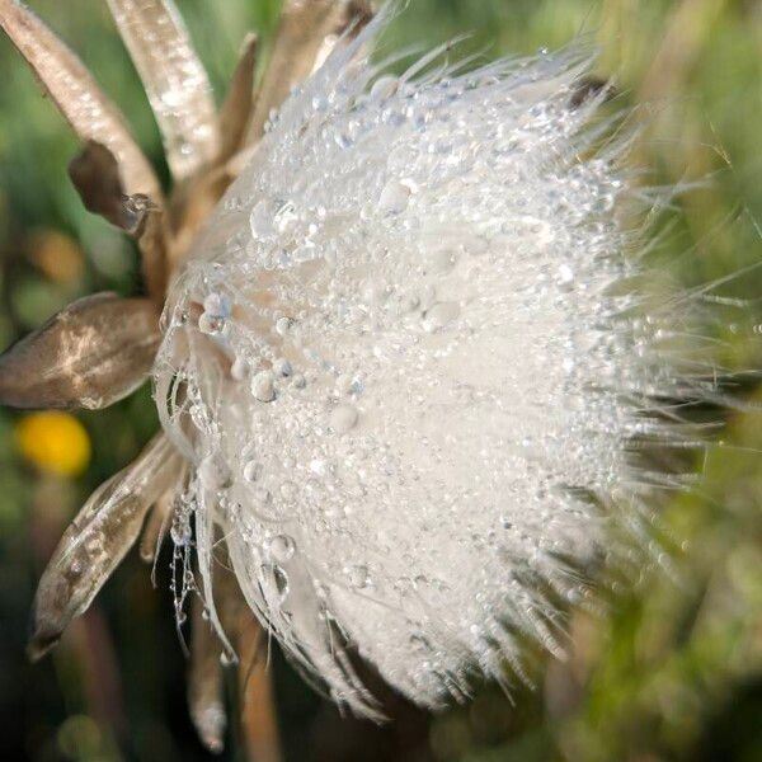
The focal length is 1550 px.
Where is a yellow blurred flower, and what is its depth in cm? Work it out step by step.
Location: (53, 442)
Opposite edges: (18, 423), (89, 461)
Apparent span = sqrt((89 - 18)^2 + (461 - 423)^2) = 81 px
Actual span: about 1.2 cm
Distance from the camera = focal length * actual span / apparent span = 1550 * 1.2 / 81 = 23.0 cm
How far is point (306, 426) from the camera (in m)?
0.178
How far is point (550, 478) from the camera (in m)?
0.190
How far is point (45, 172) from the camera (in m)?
0.220
